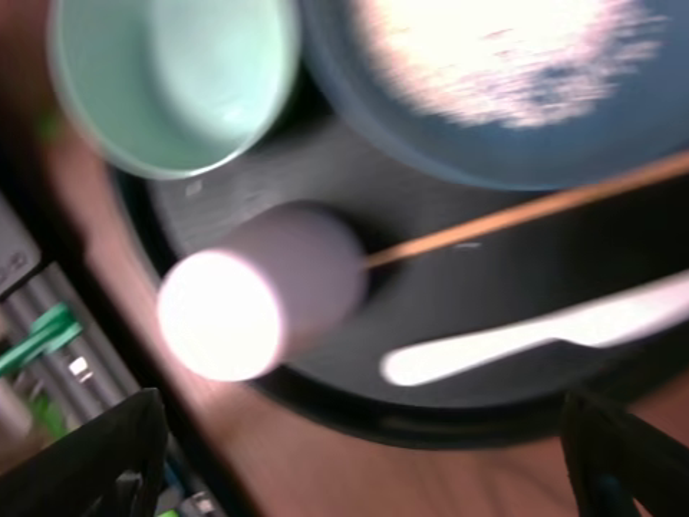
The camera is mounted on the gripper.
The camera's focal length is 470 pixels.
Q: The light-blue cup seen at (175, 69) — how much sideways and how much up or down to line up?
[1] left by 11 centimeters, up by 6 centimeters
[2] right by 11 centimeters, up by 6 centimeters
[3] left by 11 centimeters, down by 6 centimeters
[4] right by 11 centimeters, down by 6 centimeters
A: [1] left by 11 centimeters, up by 6 centimeters
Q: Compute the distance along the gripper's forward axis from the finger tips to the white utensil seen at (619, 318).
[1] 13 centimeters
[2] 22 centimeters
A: [1] 13 centimeters
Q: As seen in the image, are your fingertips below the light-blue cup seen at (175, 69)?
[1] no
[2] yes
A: [2] yes
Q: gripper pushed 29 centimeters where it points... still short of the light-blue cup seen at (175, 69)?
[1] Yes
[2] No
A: [2] No
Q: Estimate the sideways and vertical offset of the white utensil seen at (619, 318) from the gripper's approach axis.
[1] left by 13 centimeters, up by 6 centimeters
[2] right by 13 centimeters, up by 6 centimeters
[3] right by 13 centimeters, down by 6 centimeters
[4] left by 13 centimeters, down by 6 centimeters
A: [3] right by 13 centimeters, down by 6 centimeters
